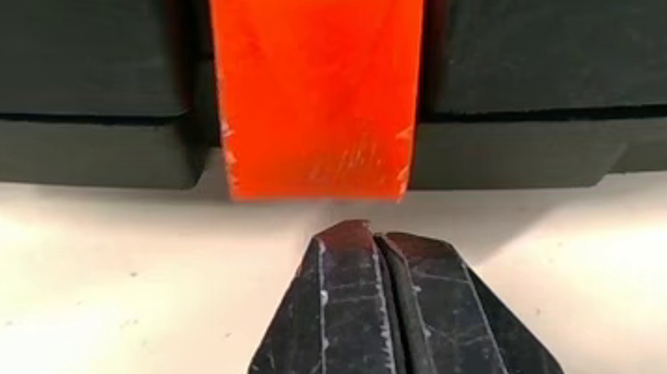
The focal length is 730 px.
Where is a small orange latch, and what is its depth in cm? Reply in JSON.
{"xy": [319, 60], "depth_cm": 8.7}
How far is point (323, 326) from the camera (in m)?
0.079
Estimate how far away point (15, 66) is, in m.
0.094
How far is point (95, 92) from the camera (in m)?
0.098
